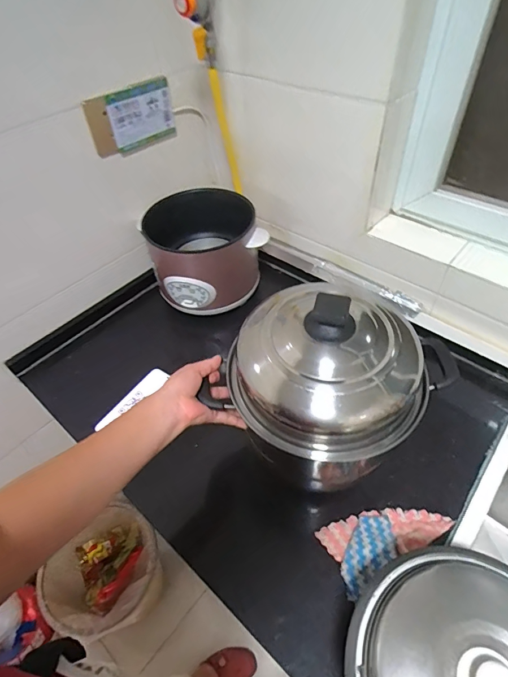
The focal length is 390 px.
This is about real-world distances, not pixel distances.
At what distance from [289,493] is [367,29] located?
867 millimetres

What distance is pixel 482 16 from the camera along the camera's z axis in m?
0.516

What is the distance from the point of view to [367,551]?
0.521 m

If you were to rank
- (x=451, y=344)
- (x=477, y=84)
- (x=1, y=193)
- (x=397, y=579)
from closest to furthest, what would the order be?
(x=397, y=579), (x=477, y=84), (x=1, y=193), (x=451, y=344)

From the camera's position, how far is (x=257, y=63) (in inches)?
27.82

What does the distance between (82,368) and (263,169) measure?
1.932 feet

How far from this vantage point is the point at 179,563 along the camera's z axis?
1.166 meters

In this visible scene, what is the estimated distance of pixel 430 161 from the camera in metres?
0.673

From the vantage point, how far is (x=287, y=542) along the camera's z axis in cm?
58.1

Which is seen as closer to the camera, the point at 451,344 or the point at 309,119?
the point at 451,344

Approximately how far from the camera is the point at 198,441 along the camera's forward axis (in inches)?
30.78

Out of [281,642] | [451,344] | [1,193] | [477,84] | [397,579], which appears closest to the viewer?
[397,579]

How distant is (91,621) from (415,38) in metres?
1.283

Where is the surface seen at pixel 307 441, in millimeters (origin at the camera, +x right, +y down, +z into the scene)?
(67, 128, 489)

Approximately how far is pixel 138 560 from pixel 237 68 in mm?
1172

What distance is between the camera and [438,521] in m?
0.560

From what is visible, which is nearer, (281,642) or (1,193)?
(281,642)

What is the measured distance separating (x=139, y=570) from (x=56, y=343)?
64.7 centimetres

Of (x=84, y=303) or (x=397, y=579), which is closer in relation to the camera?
(x=397, y=579)

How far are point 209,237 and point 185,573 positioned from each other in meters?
0.955

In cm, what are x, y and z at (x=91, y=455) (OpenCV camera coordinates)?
(-17.1, 12.2, 41.7)

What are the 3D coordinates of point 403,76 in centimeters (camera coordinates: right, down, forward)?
(24.3, -42.5, 62.1)

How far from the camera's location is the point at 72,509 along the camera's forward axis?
383 mm
